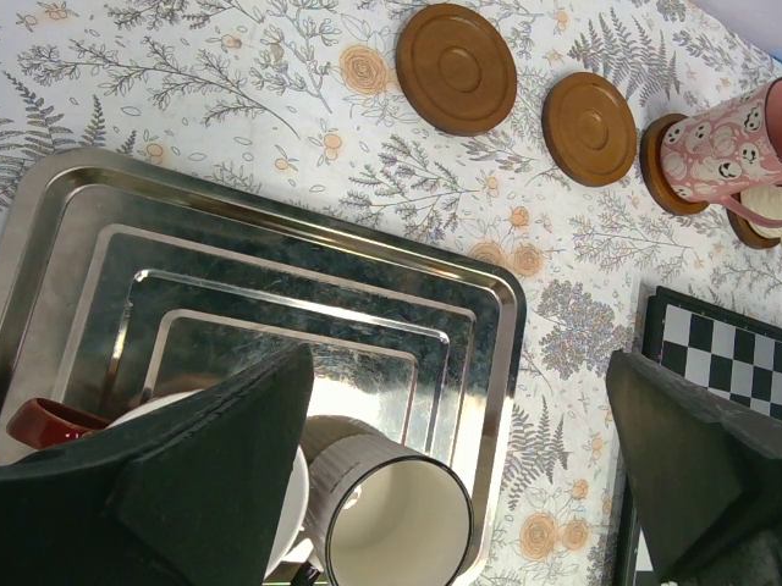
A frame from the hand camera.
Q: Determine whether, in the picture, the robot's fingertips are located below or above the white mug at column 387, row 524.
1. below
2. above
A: 2
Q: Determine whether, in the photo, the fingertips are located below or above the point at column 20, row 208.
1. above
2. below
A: 2
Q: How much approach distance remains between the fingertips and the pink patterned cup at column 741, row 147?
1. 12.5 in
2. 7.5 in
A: 1
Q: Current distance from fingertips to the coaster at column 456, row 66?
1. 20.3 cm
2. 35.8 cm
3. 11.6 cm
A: 2
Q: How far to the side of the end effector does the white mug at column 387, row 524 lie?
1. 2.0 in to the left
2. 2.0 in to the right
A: 1
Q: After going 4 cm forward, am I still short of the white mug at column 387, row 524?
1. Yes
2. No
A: 2
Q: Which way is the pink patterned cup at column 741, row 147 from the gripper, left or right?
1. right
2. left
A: 1
